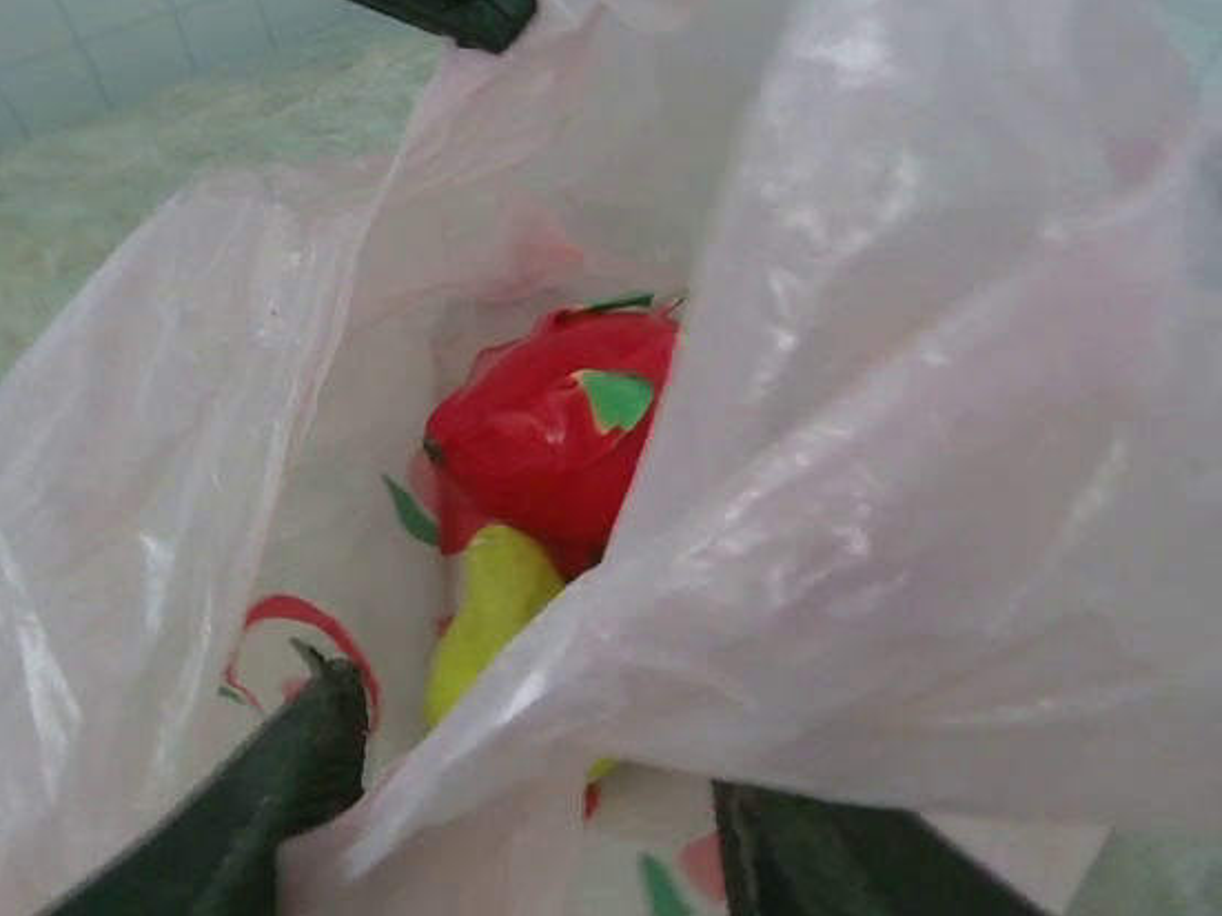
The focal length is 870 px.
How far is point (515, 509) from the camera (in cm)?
29.1
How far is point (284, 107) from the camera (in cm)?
59.4
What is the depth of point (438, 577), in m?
0.315
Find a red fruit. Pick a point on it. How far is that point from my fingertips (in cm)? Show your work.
Where the fingertips would meet: at (539, 704), depth: about 9.5 cm
Red fruit: at (540, 440), depth: about 28.0 cm
Forward = object depth - fingertip depth = 28.0 - 9.5 = 18.5 cm
Right of the fingertips: about 0.4 cm
Down from the fingertips: about -1.8 cm
Total distance = sqrt(forward^2 + right^2 + down^2) = sqrt(18.5^2 + 0.4^2 + (-1.8)^2) = 18.6 cm
